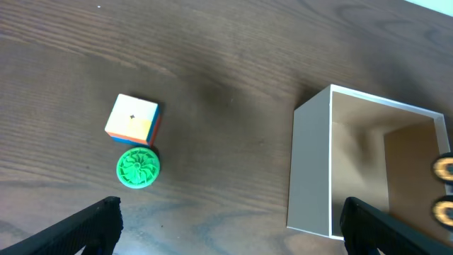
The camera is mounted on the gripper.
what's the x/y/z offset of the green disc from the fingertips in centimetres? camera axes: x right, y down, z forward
(-11.1, 1.2, 19.3)

